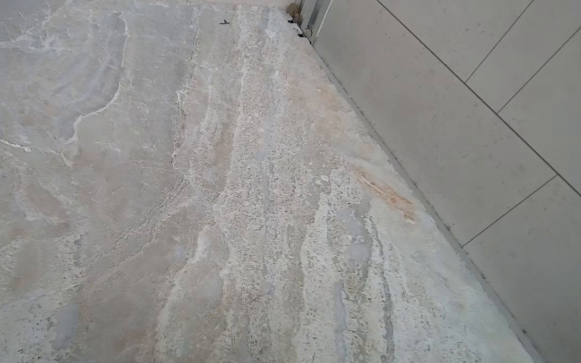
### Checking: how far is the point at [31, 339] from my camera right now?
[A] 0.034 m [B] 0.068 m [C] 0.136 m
C

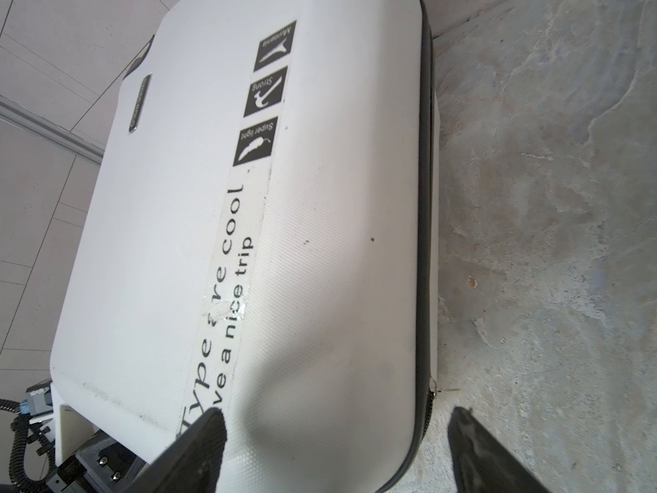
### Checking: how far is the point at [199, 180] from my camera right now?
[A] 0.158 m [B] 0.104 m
A

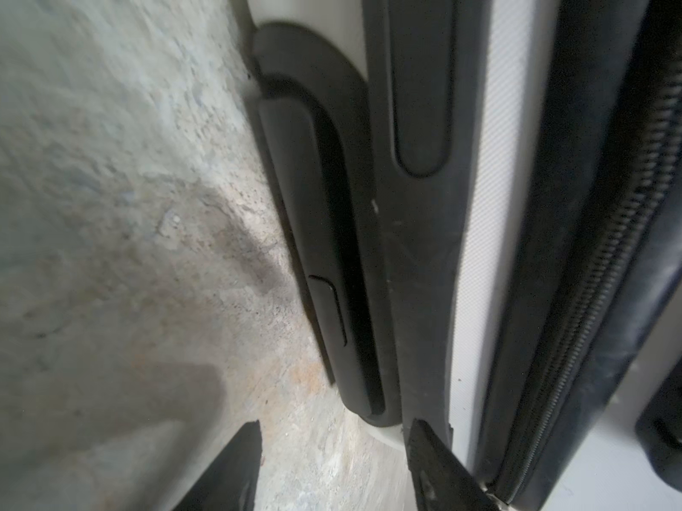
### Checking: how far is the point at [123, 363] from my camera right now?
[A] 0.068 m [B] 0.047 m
A

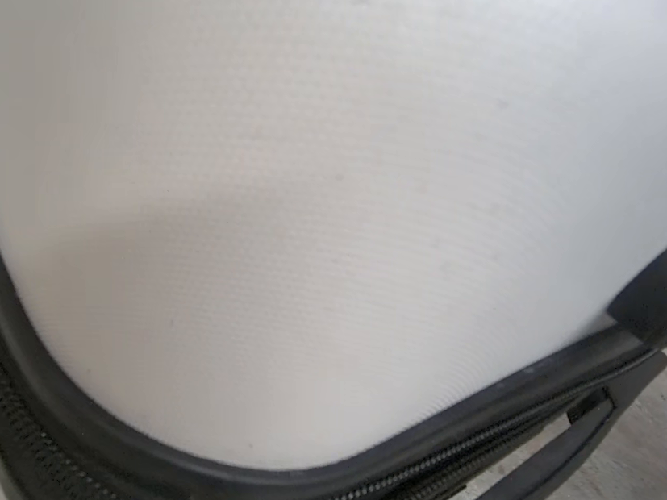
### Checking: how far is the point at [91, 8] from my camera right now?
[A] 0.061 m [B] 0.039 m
A

